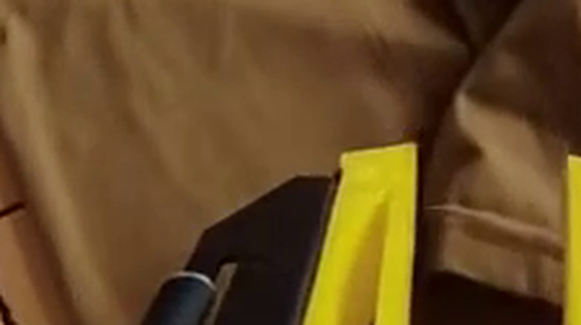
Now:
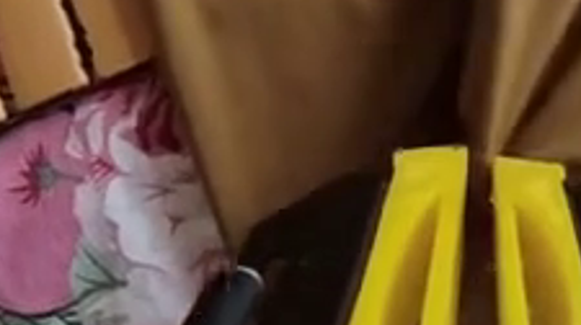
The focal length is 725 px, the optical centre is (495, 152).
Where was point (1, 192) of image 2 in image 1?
out of view
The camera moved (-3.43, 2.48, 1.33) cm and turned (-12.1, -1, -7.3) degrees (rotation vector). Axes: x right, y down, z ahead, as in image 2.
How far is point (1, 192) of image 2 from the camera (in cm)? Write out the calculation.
In image 1: out of view, so can't triangulate
Estimated depth ≈ 19.8 cm
